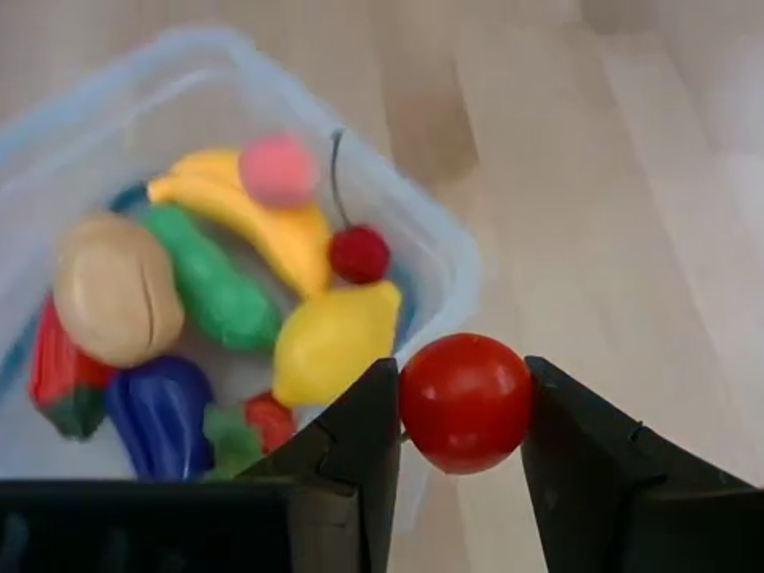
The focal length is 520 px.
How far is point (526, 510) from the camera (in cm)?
21.8
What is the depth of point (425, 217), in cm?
18.3
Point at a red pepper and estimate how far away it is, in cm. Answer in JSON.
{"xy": [70, 379], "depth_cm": 19.0}
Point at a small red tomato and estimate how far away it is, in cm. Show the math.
Location: (463, 379)
Edge pixels: (417, 352), (513, 448)
Size in pixels = sqrt((513 - 417)^2 + (448 - 352)^2) = 136 px
Physical size: about 2.3 cm
Depth = focal length * physical size / size in pixels = 520 * 2.3 / 136 = 8.8 cm
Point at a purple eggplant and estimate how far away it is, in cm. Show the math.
Location: (159, 395)
Edge pixels: (112, 419), (202, 419)
Size in pixels = 202 - 112 = 90 px
Physical size: about 3.1 cm
Depth = focal length * physical size / size in pixels = 520 * 3.1 / 90 = 17.9 cm
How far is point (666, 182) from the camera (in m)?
0.289
